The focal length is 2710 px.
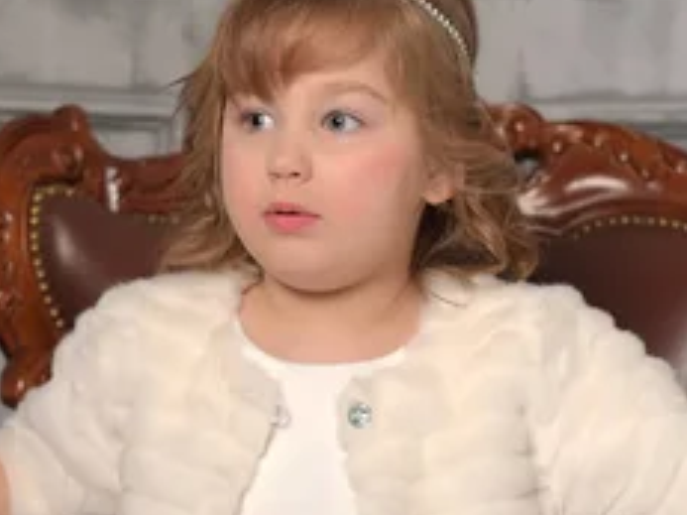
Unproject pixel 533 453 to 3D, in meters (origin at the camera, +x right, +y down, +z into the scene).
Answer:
(0.18, 0.18, 2.54)

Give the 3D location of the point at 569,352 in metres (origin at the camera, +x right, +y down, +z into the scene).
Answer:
(0.21, 0.09, 2.57)

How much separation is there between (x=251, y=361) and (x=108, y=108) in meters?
1.27

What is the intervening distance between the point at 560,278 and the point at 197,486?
742 mm

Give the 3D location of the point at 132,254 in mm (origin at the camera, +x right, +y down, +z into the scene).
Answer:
(-248, -4, 3177)

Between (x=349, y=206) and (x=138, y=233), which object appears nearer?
(x=349, y=206)

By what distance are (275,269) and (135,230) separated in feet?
2.28

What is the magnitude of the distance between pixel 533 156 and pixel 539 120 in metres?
0.04

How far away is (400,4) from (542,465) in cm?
45

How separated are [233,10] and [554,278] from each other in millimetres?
728

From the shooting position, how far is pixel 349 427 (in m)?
2.54

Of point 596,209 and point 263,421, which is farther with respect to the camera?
point 596,209

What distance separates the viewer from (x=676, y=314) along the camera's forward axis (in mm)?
3057

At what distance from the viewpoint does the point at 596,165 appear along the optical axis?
3.27m

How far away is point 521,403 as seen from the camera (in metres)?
2.55

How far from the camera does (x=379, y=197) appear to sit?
2.52 metres

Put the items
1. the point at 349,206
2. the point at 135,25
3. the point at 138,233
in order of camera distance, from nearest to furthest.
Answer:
the point at 349,206 → the point at 138,233 → the point at 135,25

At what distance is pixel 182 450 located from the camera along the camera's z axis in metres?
2.56

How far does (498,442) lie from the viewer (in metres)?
2.51

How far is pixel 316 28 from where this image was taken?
8.20 ft

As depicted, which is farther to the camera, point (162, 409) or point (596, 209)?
point (596, 209)

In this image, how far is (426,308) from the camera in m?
2.64

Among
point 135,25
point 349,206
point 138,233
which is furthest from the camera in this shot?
point 135,25
